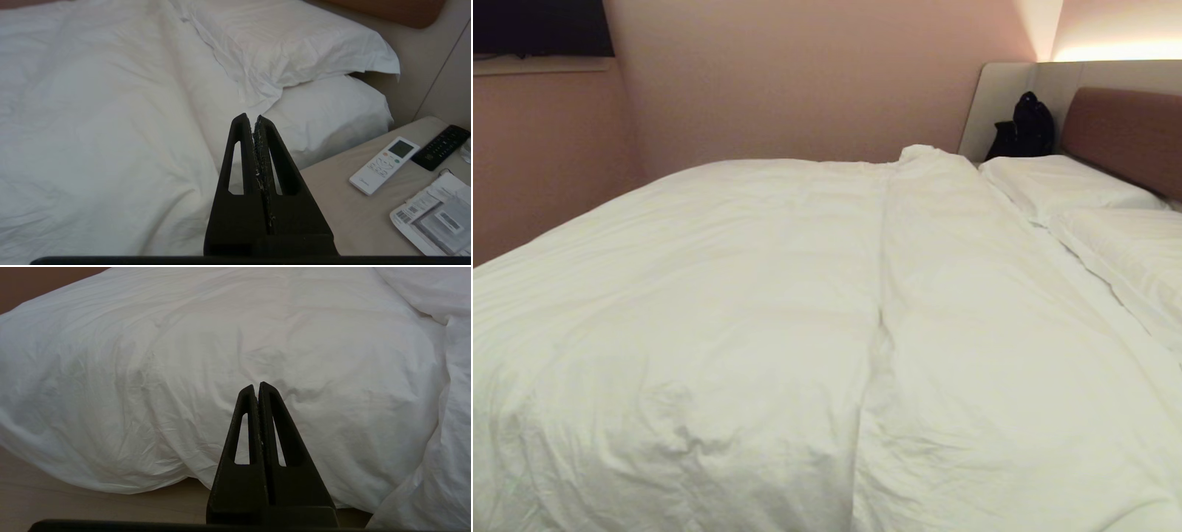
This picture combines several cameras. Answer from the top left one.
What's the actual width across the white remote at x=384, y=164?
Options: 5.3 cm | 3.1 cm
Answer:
5.3 cm
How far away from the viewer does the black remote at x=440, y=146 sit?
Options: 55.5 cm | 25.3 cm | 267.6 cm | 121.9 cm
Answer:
55.5 cm
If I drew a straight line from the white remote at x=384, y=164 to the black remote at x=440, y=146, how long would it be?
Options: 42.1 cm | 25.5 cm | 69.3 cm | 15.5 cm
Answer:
15.5 cm
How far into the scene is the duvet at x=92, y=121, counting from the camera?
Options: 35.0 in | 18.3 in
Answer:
18.3 in
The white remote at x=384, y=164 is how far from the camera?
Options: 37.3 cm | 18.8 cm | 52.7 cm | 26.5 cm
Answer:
52.7 cm
